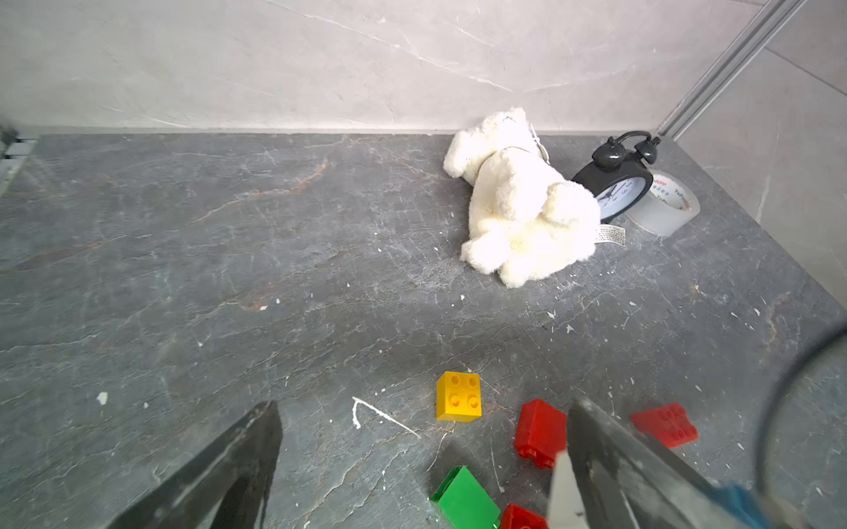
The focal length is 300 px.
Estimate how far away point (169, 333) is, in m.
0.277
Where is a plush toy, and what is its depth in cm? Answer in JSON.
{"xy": [534, 217], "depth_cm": 29.9}
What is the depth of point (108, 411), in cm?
23.9
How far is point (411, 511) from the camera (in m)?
0.238
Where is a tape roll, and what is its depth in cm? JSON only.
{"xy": [675, 212], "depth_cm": 45.2}
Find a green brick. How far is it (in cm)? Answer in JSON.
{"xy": [463, 500], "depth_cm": 22.3}
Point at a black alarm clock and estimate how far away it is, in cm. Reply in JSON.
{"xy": [616, 177], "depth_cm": 38.7}
